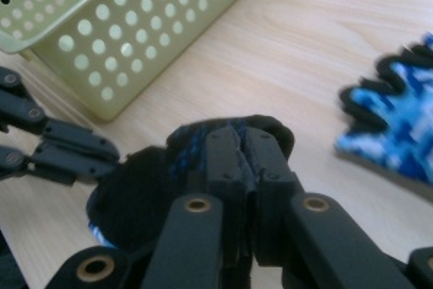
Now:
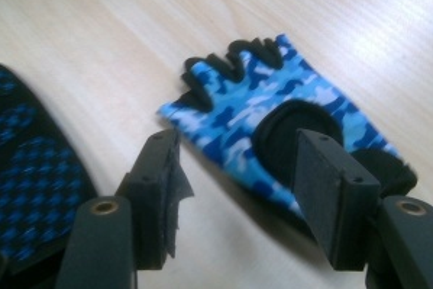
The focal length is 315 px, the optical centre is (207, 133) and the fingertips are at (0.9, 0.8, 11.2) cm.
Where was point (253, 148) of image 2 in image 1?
out of view
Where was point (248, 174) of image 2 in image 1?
out of view
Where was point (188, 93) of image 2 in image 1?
[355, 121]
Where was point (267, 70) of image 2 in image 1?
[427, 73]
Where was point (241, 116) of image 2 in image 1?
[422, 126]
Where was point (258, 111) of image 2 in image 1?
out of view
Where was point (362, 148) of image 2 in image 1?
out of view
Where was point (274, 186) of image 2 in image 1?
out of view
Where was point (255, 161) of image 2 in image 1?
out of view
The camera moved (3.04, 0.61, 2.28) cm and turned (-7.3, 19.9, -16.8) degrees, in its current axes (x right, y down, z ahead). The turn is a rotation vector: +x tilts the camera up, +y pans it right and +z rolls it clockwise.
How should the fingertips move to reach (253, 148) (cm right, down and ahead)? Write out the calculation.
Same point in image 1: out of view, so can't triangulate
Depth by eye ≈ 13.8 cm
Right of the camera = (x − centre x) × depth / focal length = (253 − 207) × 13.8 / 315 = 2.0 cm
Down from the camera = (y − centre y) × depth / focal length = (148 − 133) × 13.8 / 315 = 0.7 cm
From the fingertips = (right, down, depth) − fingertips = (2.0, 0.7, 13.8) − (0.9, 0.8, 11.2) = (1.1, -0.1, 2.6) cm
Is that point where the fingertips would close? no
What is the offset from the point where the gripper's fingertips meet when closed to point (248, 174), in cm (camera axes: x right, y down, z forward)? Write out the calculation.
Same point in image 1: out of view, so can't triangulate
Depth by eye ≈ 13.4 cm
Right of the camera = (x − centre x) × depth / focal length = (248 − 207) × 13.4 / 315 = 1.7 cm
Down from the camera = (y − centre y) × depth / focal length = (174 − 133) × 13.4 / 315 = 1.7 cm
From the fingertips = (right, down, depth) − fingertips = (1.7, 1.7, 13.4) − (0.9, 0.8, 11.2) = (0.8, 0.9, 2.2) cm
Is that point where the fingertips would close? no
